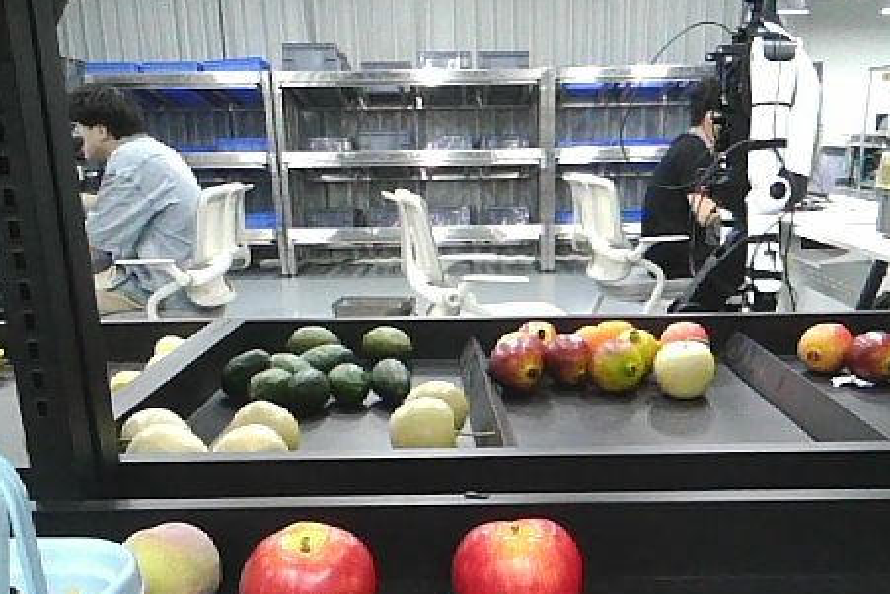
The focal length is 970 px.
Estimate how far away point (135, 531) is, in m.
0.816
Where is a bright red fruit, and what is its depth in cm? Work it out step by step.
Location: (310, 583)
Endpoints: (239, 587), (375, 587)
Size in pixels = 375 − 239 = 136 px
True size ≈ 9.6 cm
Depth = focal length × true size / size in pixels = 970 × 9.6 / 136 = 68.5 cm
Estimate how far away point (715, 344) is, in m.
1.575
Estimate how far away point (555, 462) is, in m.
0.915
